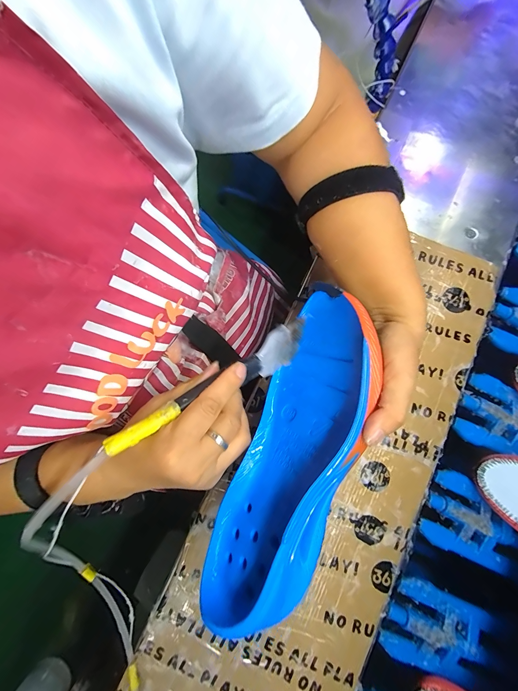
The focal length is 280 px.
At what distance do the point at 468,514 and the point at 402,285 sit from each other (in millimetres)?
335

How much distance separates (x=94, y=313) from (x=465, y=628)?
54.5cm

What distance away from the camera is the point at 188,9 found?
0.130 m

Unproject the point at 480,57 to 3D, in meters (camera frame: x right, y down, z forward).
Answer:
(0.339, -0.440, 0.434)

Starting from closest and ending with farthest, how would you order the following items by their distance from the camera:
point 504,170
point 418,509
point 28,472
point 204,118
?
point 204,118 → point 28,472 → point 418,509 → point 504,170

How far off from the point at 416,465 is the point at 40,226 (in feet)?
1.340

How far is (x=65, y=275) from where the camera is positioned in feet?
0.497

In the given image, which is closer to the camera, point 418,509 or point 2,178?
point 2,178

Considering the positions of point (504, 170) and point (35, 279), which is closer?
point (35, 279)

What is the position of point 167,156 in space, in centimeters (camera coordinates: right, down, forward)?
(-5.6, -11.5, 17.2)

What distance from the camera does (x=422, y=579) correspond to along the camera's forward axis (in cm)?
35.8

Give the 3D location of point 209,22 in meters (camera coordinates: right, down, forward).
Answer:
(-0.024, -0.156, 0.137)

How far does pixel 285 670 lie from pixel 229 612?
191mm

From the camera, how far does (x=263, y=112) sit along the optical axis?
0.625 ft

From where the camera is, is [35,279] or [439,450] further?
[439,450]

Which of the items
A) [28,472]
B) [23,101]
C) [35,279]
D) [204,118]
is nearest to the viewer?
[23,101]

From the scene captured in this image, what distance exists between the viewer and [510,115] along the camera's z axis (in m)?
0.413

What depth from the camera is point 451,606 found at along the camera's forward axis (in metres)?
0.357

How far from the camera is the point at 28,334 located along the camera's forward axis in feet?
0.519

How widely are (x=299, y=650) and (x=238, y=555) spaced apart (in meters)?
0.192

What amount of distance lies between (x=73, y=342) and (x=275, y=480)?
181 mm

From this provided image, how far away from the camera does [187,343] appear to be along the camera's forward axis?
331 mm

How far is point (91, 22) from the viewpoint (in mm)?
111
